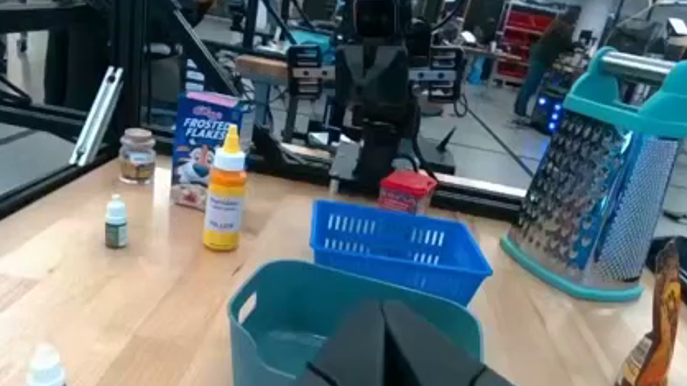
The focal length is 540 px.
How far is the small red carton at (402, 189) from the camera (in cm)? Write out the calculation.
Physical size: about 4.9 cm
Edge pixels: (380, 186), (429, 194)
Size in pixels = sqrt((429 - 380)^2 + (194 - 186)^2) = 50 px
Distance from the camera = focal length * physical size / size in pixels = 540 * 4.9 / 50 = 52.9 cm
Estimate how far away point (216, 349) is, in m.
0.378
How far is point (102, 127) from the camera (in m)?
0.693
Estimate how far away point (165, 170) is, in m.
0.698
